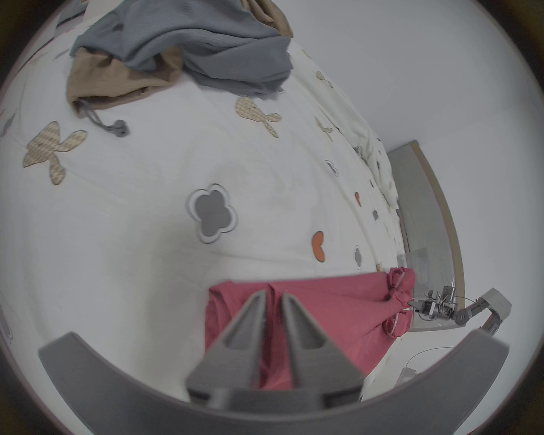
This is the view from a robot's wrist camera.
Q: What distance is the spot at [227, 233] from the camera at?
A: 0.120 meters
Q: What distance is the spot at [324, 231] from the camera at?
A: 0.210 meters
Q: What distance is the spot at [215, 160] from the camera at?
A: 0.131 meters
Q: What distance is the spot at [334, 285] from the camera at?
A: 0.169 meters
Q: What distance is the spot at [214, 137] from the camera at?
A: 0.137 meters
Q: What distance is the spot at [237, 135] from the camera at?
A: 0.158 meters
